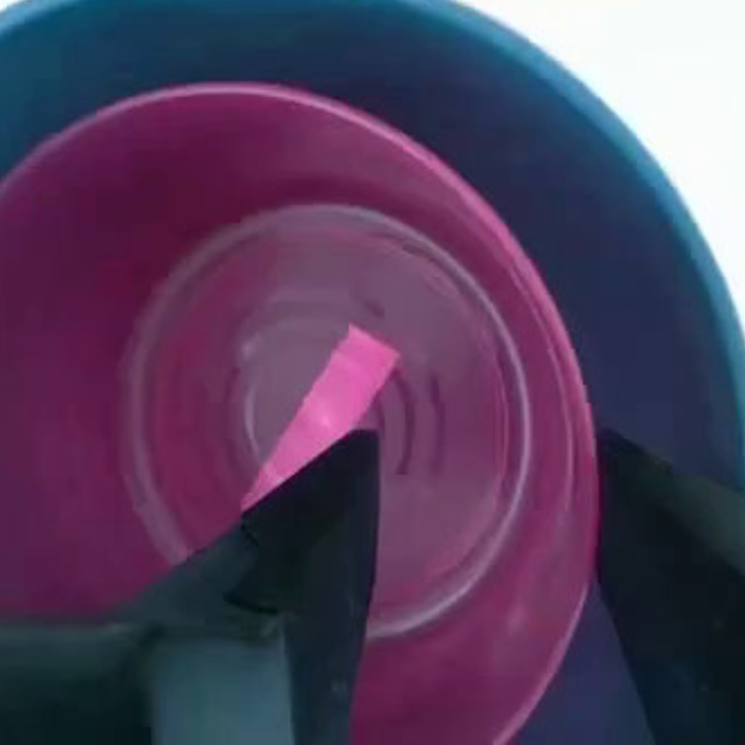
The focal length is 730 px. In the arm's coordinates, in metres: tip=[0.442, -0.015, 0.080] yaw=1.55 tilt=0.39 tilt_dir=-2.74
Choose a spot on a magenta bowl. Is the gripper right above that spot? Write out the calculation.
Magenta bowl: at (230, 374)
Going straight down, the gripper lands at: (514, 408)
Offset right in the picture: about -0.060 m
Offset up in the picture: about 0.011 m
Picture right, in the arm's axes = (cos(yaw), sin(yaw)) = (cos(1.55), sin(1.55)) = (0.021, 1.000)
Picture up, in the arm's axes = (-sin(yaw), cos(yaw)) = (-1.000, 0.021)
Move = offset right * picture right + offset up * picture up = -0.060 * (0.021, 1.000) + 0.011 * (-1.000, 0.021) = (-0.012, -0.060) m
Target = tip + move = (0.442, -0.015) + (-0.012, -0.060) = (0.430, -0.075) m
Distance to move = sqrt((-0.012)^2 + (-0.060)^2) = 0.061 m
Lined up (within 0.02 m)? 0.061 >= 0.02, so no
